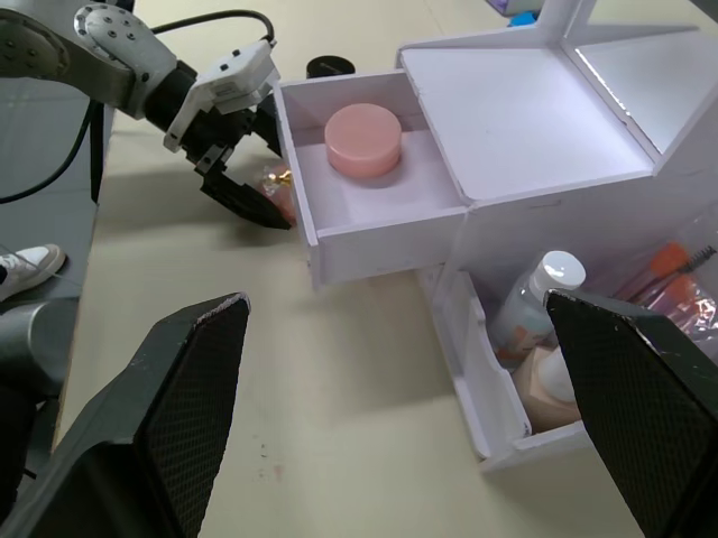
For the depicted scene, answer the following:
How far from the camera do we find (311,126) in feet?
1.073

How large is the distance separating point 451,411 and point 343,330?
0.302 ft

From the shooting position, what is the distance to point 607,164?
0.258 meters

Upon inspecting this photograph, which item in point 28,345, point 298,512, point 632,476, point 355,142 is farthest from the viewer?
point 28,345

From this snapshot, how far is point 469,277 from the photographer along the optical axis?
276mm

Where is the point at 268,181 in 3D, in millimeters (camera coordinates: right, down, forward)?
(-78, -71, 374)

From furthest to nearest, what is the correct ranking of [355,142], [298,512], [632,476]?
[355,142] → [298,512] → [632,476]

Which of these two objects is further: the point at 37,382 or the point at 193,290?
the point at 37,382

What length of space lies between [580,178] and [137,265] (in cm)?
31.5

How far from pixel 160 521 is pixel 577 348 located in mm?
82

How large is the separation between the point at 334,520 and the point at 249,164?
0.298 m

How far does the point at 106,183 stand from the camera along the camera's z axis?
38.5 cm

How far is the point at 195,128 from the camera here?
0.320m

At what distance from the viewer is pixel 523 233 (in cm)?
25.7

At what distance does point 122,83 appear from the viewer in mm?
315

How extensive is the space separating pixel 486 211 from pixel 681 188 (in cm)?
12.5

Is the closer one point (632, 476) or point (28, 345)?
point (632, 476)

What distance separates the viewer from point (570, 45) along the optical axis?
13.07 inches

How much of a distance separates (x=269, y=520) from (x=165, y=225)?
0.779ft

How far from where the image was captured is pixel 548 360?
224 millimetres

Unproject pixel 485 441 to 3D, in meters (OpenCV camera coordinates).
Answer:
(0.075, 0.106, 0.266)

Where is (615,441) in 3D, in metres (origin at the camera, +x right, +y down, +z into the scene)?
(0.045, 0.031, 0.077)
